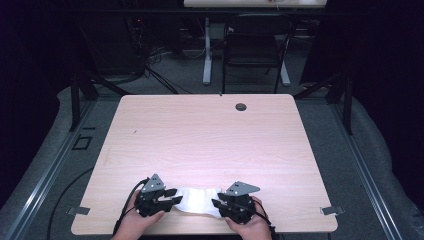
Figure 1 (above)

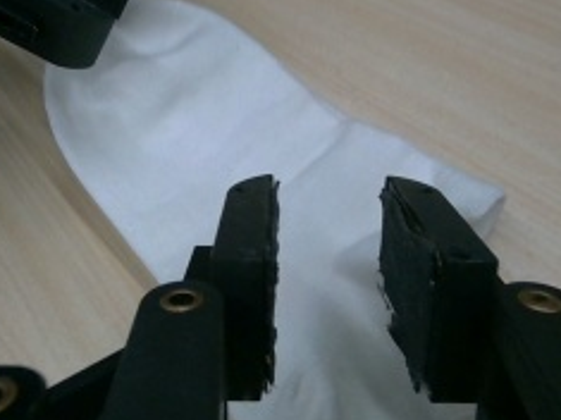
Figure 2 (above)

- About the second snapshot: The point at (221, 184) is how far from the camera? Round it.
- Roughly 17 cm
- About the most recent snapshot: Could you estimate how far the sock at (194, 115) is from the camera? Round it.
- Roughly 19 cm
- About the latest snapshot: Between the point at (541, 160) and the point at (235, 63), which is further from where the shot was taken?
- The point at (235, 63)
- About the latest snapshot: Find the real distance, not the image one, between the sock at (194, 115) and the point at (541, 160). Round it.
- Roughly 12 cm
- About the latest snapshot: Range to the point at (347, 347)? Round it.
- Roughly 13 cm
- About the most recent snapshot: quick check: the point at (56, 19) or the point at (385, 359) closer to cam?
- The point at (385, 359)
